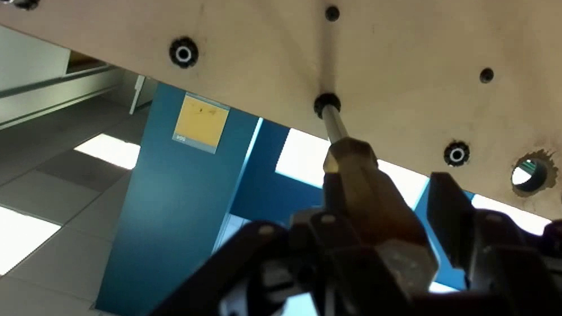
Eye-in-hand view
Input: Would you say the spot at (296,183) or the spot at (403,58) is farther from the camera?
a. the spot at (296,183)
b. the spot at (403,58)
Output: a
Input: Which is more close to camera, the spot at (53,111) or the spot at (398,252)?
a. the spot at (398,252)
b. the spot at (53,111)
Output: a
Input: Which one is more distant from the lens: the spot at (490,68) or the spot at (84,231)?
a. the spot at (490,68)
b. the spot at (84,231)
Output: b
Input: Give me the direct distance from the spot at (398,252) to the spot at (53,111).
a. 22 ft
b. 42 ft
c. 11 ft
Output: c
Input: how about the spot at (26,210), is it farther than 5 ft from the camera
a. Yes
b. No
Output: a
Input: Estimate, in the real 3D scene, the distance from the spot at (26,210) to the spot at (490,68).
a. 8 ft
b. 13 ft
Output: a
